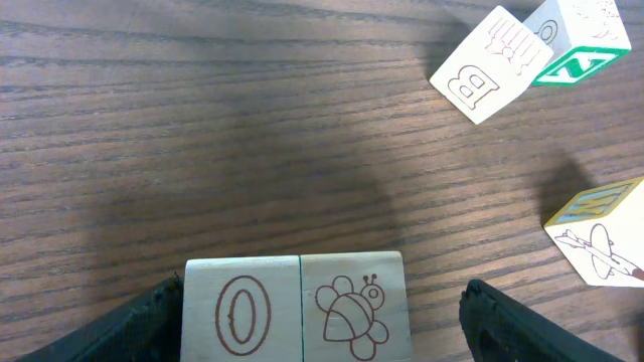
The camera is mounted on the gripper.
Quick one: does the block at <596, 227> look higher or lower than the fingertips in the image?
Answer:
higher
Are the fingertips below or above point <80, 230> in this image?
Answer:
below
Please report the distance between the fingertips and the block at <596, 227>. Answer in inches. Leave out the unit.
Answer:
4.2
